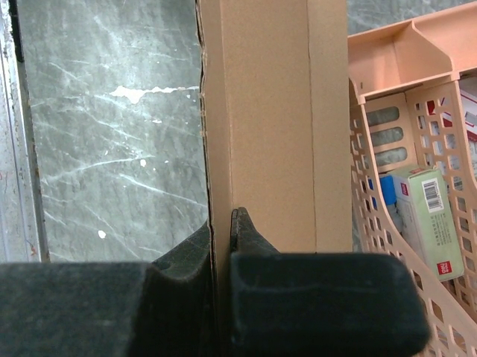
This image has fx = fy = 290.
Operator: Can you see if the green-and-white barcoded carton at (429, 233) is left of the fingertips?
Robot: nope
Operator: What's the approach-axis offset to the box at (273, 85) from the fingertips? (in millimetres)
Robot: approximately 84 mm
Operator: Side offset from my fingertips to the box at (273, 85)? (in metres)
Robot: right: 0.022 m
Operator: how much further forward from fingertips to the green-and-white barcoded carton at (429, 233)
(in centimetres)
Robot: approximately 5.7 cm
